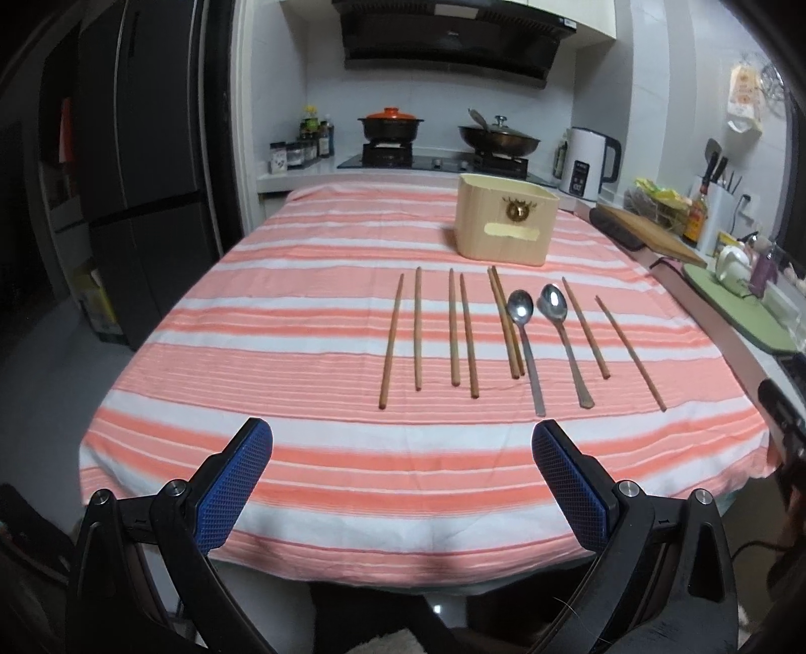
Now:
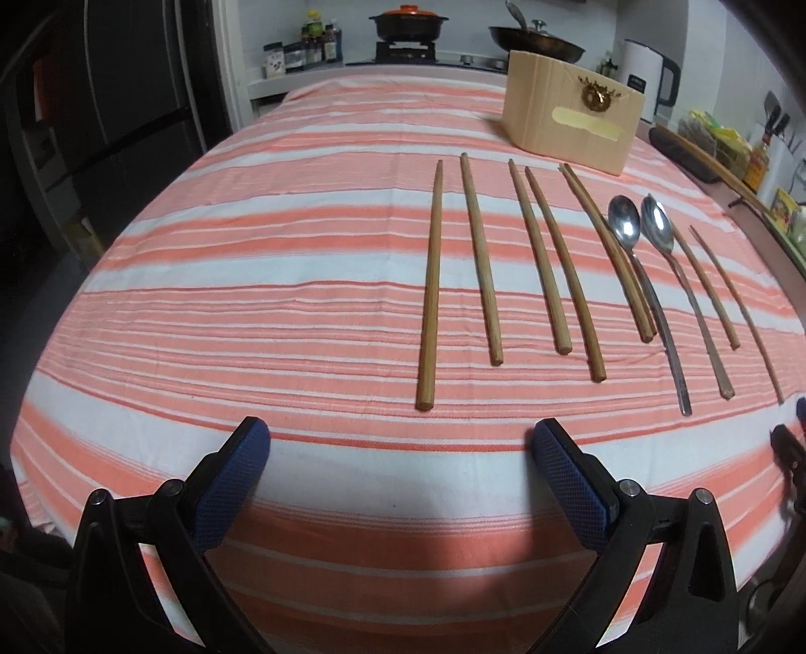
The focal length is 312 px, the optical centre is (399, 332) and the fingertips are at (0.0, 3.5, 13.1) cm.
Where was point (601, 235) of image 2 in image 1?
[501, 318]
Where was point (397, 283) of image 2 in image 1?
[372, 354]
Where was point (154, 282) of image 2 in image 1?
[223, 344]
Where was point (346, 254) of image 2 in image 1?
[344, 338]
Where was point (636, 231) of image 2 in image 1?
[529, 312]
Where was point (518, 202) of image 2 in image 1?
[448, 302]
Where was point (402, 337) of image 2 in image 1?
[374, 379]
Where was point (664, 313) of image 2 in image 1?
[536, 362]
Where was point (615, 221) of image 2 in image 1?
[512, 308]
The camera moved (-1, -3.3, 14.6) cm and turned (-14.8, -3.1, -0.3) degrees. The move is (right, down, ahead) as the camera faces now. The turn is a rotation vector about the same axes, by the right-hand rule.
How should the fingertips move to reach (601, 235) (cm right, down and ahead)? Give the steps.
In image 1: (501, 318)
Lens distortion: too large to triangulate
Depth ≈ 19.2 cm
Right of the camera ≈ 15.3 cm
Down from the camera ≈ -7.4 cm
From the fingertips = (right, down, depth) - fingertips = (15.3, -7.4, 19.2) - (0.0, 3.5, 13.1) = (15.3, -10.9, 6.1) cm
Between the fingers? no
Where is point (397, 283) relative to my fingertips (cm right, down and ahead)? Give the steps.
In image 1: (372, 354)
Lens distortion: too large to triangulate
Depth ≈ 15.6 cm
Right of the camera = (x - centre x) · depth / focal length = (397 - 399) · 15.6 / 312 = -0.1 cm
Down from the camera = (y - centre y) · depth / focal length = (283 - 332) · 15.6 / 312 = -2.4 cm
From the fingertips = (right, down, depth) - fingertips = (-0.1, -2.4, 15.6) - (0.0, 3.5, 13.1) = (-0.1, -5.9, 2.5) cm
Between the fingers? no
